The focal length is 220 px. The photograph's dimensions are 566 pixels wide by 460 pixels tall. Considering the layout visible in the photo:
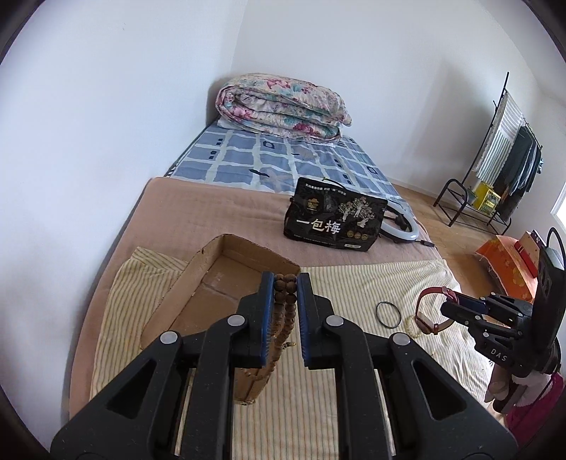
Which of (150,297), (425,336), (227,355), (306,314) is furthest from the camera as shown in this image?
(425,336)

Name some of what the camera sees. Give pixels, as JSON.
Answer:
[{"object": "dark ring", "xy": [388, 314]}, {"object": "pale bead bracelet", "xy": [410, 324]}]

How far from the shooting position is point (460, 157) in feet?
5.562

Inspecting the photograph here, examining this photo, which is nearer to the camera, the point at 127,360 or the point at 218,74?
the point at 127,360

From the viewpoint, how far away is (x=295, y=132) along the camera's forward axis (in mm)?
1125

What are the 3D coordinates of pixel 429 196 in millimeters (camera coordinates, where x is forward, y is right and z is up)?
(1989, 1584, 291)

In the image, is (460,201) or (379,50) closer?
(379,50)

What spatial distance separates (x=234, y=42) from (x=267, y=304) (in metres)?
1.582

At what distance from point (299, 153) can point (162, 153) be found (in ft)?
2.067

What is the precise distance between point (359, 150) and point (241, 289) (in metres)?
1.281

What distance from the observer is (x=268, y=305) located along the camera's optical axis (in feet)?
0.297

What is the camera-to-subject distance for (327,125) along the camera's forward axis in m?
1.112

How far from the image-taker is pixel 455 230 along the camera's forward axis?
1.590 metres

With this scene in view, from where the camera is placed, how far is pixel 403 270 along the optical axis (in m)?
0.527

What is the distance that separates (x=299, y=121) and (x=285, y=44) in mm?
689

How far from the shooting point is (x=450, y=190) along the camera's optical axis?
5.427 feet

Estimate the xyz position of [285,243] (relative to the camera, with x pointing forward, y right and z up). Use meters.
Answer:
(0.509, 0.003, -0.046)

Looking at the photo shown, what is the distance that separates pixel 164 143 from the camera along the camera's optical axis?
23.03 inches
